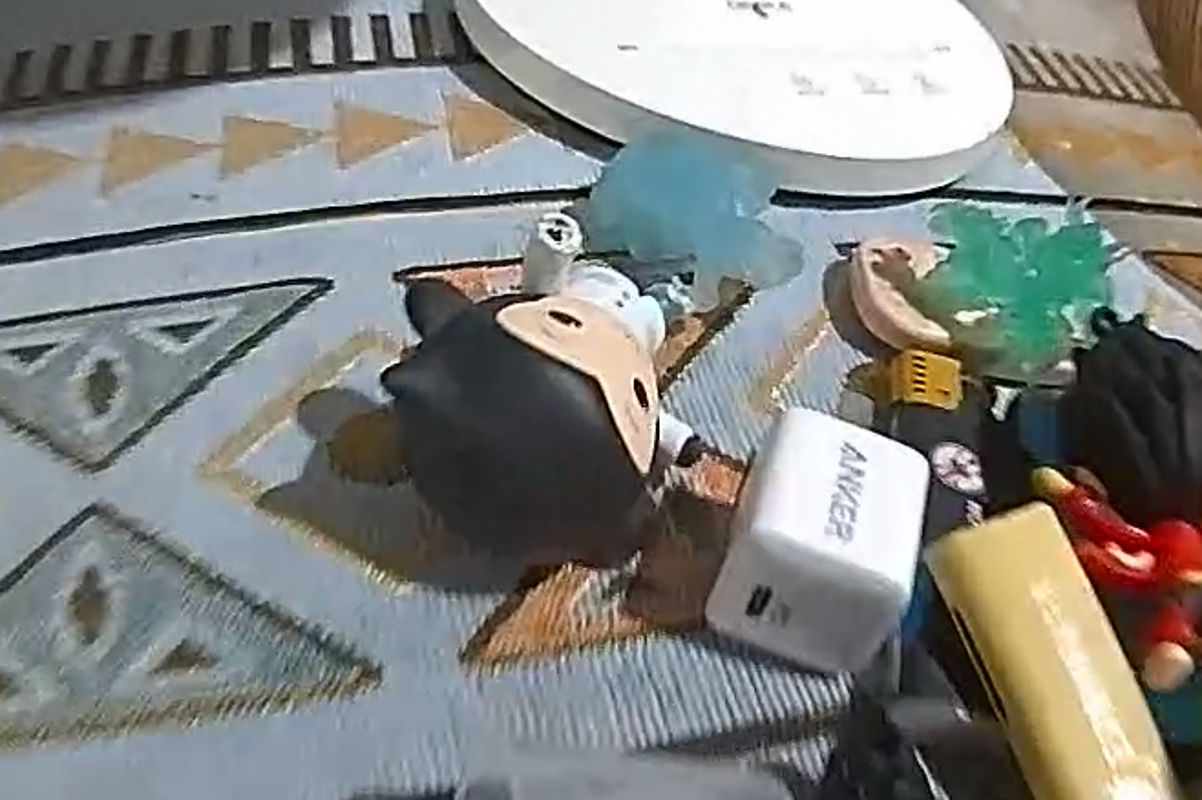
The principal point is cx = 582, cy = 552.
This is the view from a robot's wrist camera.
Estimate where the white charger is relative to the camera in 3D, returning x, y, z in millimetres with axes x forward, y right, z up.
(157, 35, 3)

